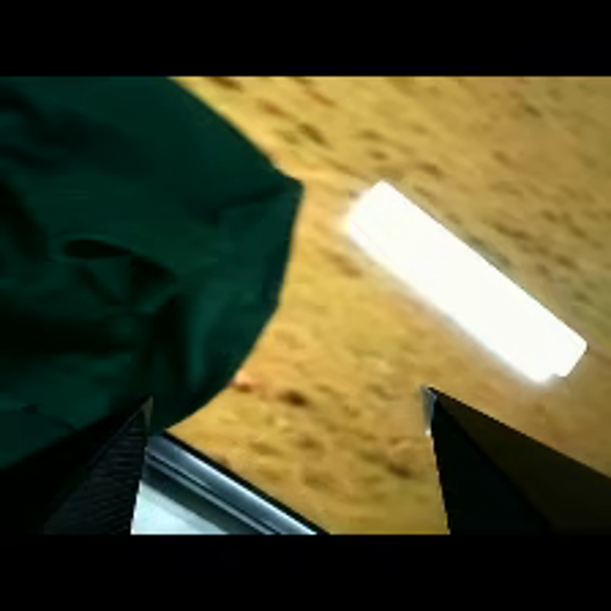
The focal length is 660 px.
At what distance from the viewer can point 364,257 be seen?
0.394m

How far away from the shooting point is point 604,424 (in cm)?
44.3

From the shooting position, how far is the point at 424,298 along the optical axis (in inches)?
15.93

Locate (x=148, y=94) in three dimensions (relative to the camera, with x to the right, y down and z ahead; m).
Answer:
(-0.074, -0.120, 0.355)

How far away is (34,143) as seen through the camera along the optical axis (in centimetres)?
34.7

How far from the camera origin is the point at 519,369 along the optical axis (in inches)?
16.72

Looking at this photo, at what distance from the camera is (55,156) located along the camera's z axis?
0.351 meters

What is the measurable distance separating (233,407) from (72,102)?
193mm

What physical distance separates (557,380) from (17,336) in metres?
0.335

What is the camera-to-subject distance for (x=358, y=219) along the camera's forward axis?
390 mm

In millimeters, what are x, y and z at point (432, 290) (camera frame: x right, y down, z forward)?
(91, -16, 405)

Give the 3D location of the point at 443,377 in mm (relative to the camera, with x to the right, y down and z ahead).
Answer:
(100, 39, 416)

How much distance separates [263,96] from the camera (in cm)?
37.3

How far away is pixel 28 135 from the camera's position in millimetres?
346
